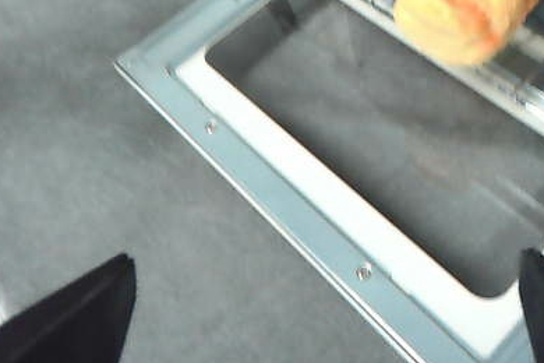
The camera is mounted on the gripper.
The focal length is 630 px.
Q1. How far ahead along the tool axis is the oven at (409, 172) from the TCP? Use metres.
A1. 0.224 metres

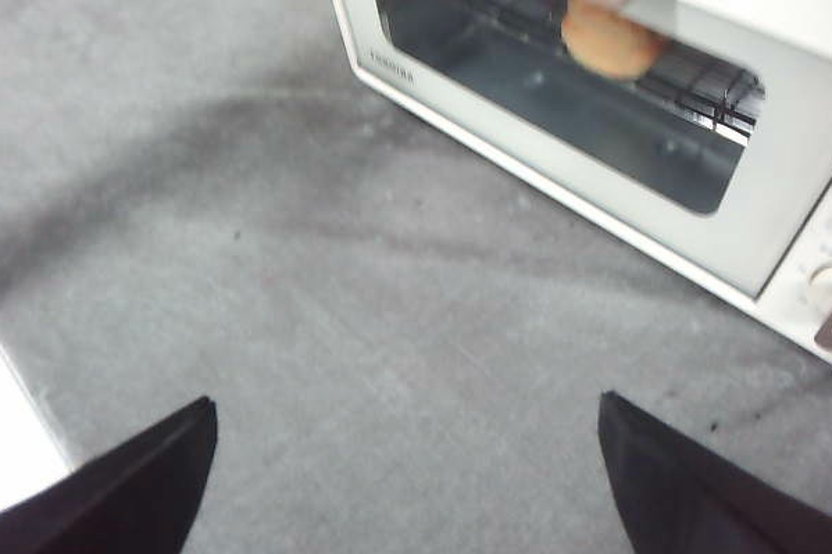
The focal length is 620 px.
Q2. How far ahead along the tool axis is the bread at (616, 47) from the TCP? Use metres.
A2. 0.205 metres

